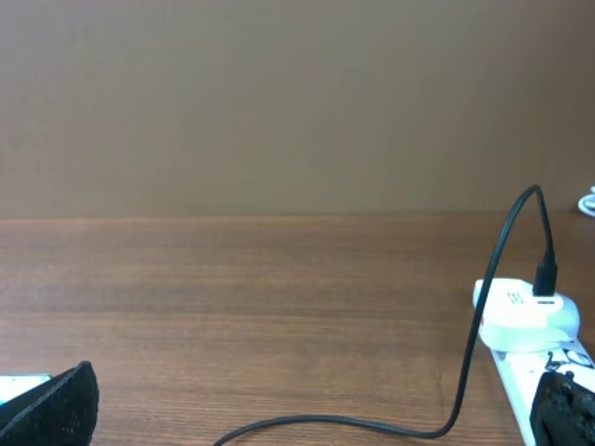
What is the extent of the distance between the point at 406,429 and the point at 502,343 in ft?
0.316

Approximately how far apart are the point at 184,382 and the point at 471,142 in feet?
1.493

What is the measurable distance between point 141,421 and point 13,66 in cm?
51.0

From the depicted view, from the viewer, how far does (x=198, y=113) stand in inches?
23.76

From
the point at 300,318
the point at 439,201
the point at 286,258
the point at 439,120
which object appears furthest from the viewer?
the point at 439,201

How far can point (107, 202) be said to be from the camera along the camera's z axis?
2.213 ft

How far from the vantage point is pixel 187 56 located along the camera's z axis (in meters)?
0.572

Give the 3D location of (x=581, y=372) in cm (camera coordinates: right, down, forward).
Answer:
(20.0, 10.6, 30.7)

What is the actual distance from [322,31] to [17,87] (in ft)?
1.346

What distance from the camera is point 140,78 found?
0.590 metres

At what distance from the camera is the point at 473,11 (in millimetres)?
519

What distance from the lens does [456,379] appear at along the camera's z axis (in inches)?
13.44

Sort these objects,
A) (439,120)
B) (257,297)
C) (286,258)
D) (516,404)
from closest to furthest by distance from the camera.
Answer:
(516,404), (257,297), (286,258), (439,120)

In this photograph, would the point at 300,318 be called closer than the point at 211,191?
Yes

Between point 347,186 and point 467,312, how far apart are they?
10.53 inches

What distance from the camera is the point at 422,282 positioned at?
1.538ft

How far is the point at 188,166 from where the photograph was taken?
63.8 cm

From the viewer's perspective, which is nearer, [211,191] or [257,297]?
[257,297]

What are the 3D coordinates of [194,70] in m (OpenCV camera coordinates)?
(-0.130, -0.193, 0.579)

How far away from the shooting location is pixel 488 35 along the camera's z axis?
0.529m

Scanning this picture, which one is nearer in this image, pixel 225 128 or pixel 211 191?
pixel 225 128

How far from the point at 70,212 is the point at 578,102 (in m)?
0.719

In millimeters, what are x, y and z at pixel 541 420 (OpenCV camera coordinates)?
(50, 40, 89)
